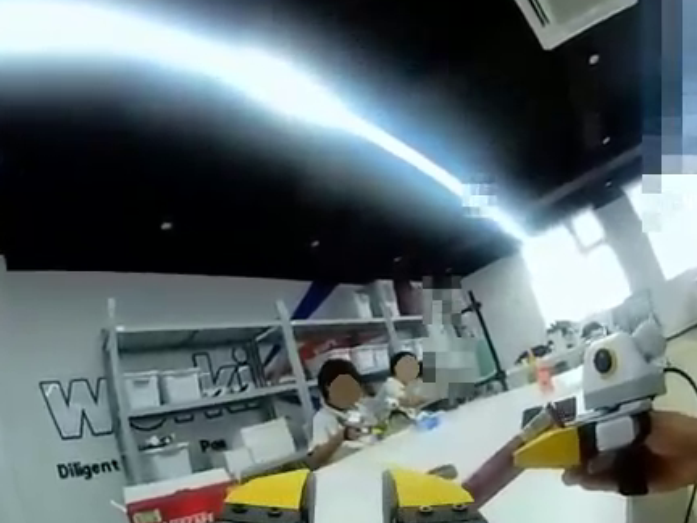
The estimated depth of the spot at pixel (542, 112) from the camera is 9.1ft.
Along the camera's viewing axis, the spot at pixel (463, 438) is 3.4ft out.
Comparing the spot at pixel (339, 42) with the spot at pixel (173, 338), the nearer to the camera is the spot at pixel (339, 42).
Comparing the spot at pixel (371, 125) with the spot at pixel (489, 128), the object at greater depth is the spot at pixel (489, 128).
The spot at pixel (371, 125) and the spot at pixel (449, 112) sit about 2.7ft from each other.
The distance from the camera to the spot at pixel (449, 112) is 8.5ft.
